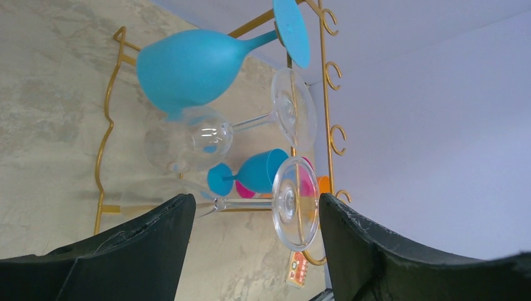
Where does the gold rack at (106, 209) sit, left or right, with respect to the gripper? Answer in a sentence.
I'd say left.

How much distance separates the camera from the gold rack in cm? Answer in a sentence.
It's roughly 40.5 cm from the lens.

